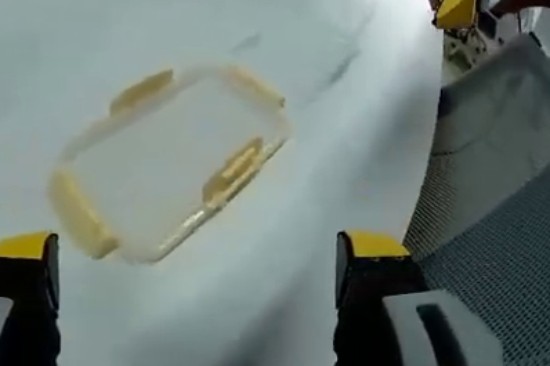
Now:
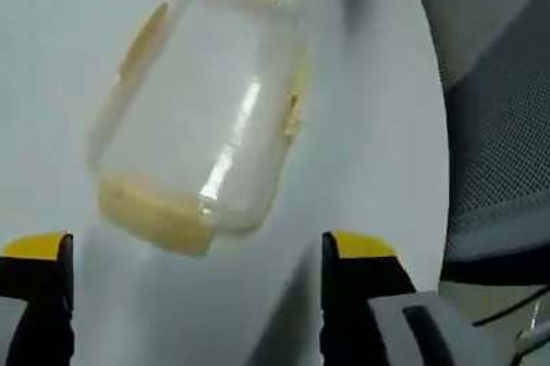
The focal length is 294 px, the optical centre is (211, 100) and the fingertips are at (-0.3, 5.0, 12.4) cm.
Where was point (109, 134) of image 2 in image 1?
[84, 146]
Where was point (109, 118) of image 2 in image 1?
[91, 136]
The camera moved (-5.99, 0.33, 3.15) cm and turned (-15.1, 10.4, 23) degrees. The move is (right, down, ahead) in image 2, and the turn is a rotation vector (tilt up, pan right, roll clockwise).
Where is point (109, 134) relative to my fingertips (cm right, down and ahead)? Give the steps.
Match in image 1: (84, 146)
Lens distortion: small
With the camera's turn undone = (84, 146) rotated by (15.1, -10.4, -23) degrees = (36, 131)
Disparity in x = 36 - 109 = -73 px
Pixels from centre = 36 - 211 = -175 px
Depth = (focal length * move right - pixels from centre * move ahead) / disparity = (294 * (-5.99) - (-175) * 3.15) / (-73) = (-1761.06 - (-551.25)) / (-73) = -1209.81 / (-73) = 16.6 cm
Right of the camera: about -6.0 cm
Down from the camera: about 2.0 cm
From the fingertips = (right, down, depth) - fingertips = (-6.0, 2.0, 16.6) - (-0.3, 5.0, 12.4) = (-5.7, -3.0, 4.2) cm
Between the fingers? no
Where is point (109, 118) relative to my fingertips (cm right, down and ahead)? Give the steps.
Match in image 1: (91, 136)
Lens distortion: small
With the camera's turn undone = (91, 136) rotated by (15.1, -10.4, -23) degrees = (38, 118)
Disparity in x = 38 - 109 = -71 px
Pixels from centre = 38 - 211 = -173 px
Depth = (focal length * move right - pixels from centre * move ahead) / disparity = (294 * (-5.99) - (-173) * 3.15) / (-71) = (-1761.06 - (-544.95)) / (-71) = -1216.11 / (-71) = 17.1 cm
Right of the camera: about -6.2 cm
Down from the camera: about 1.1 cm
From the fingertips = (right, down, depth) - fingertips = (-6.2, 1.1, 17.1) - (-0.3, 5.0, 12.4) = (-5.9, -3.9, 4.7) cm
Between the fingers? no
